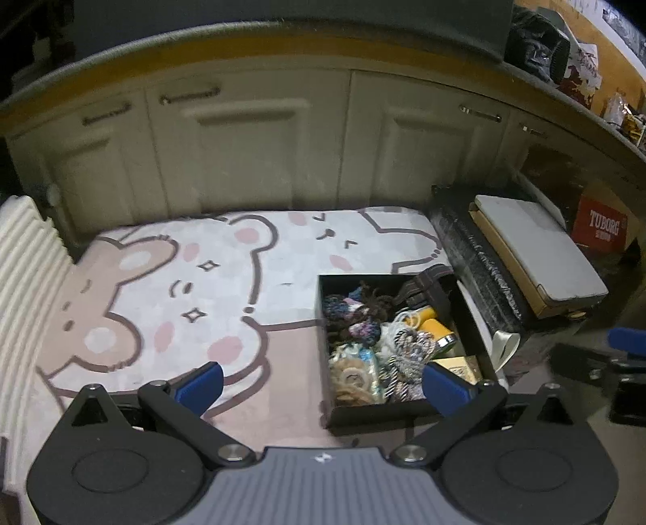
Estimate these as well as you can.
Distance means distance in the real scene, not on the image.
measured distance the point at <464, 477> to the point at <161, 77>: 21.7 in
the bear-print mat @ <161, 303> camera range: 16.2 in
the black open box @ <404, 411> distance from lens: 11.9 in
